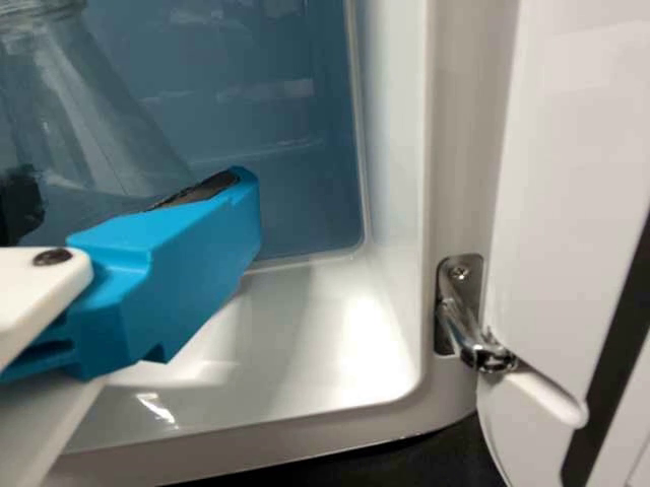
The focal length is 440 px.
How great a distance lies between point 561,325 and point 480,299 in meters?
0.024

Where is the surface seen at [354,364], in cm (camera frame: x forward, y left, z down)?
(15.5, -1.2, 4.2)

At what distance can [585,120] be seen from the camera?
2.86 inches

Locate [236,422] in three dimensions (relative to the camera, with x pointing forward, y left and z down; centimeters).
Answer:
(14.3, 2.7, 5.7)

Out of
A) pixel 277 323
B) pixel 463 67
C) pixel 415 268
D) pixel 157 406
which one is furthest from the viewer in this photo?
pixel 277 323

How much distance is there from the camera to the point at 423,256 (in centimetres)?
11.7

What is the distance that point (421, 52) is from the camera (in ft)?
0.298

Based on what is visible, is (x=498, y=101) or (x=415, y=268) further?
(x=415, y=268)

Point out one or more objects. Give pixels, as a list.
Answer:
- clear glass conical flask [71,113]

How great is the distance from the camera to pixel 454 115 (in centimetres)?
9.3

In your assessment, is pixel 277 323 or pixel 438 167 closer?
pixel 438 167

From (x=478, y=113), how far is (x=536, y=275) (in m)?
0.036

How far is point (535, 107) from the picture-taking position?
8.0 centimetres

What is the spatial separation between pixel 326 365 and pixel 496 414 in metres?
0.058

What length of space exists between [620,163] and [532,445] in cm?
7.6

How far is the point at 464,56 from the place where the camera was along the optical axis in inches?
3.39

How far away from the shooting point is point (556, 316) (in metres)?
0.091

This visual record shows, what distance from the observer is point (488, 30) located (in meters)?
0.083
